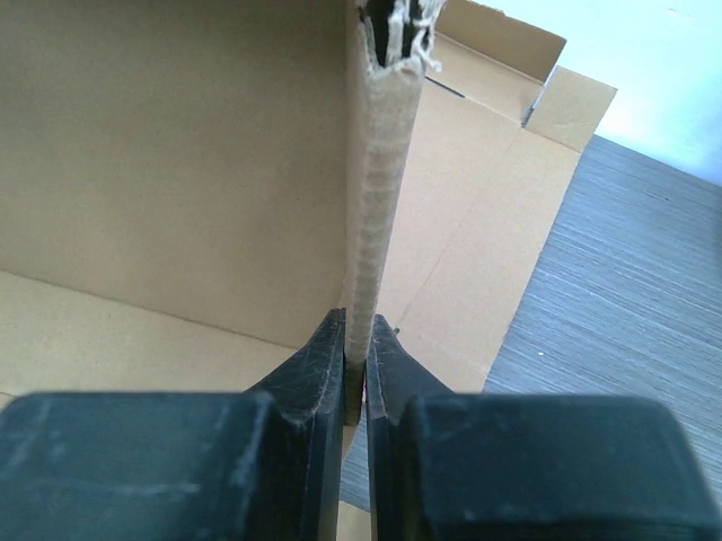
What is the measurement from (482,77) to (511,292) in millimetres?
241

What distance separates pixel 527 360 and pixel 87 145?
9.88 inches

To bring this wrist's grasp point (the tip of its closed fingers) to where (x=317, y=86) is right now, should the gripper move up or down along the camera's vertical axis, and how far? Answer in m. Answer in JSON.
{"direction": "up", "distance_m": 0.074}

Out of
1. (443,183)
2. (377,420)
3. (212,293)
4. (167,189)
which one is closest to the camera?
(377,420)

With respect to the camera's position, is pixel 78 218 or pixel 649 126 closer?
pixel 78 218

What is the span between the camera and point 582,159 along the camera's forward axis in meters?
0.399

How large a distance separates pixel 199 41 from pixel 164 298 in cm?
13.4

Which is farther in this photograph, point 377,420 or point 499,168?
point 499,168

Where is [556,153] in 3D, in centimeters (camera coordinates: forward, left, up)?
(39.4, -17.4, 10.4)

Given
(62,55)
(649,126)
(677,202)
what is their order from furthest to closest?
1. (649,126)
2. (677,202)
3. (62,55)

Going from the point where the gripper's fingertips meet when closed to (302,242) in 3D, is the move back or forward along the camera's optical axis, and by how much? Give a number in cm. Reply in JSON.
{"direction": "forward", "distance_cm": 2.9}

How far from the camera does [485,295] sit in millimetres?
290

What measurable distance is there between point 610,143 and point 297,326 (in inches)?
14.53

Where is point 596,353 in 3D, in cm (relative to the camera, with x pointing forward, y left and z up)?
(28.2, -15.0, -5.4)

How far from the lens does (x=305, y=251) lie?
0.596ft

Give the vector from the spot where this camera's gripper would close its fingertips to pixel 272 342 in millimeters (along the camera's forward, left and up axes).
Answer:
(85, 45, -20)

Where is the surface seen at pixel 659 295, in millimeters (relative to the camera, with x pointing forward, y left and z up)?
(322, -218, -19)

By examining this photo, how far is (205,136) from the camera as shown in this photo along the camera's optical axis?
0.151 m

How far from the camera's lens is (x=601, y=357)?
0.923 feet

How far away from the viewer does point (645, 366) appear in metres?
0.284

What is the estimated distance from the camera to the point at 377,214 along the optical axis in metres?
0.071

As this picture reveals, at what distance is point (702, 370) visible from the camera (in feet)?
0.954

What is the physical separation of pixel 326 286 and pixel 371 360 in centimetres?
9.4

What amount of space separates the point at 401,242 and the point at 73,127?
0.197 metres

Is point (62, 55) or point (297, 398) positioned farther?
point (62, 55)

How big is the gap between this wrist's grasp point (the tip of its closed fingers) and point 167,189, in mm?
90

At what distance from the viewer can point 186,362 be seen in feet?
0.732
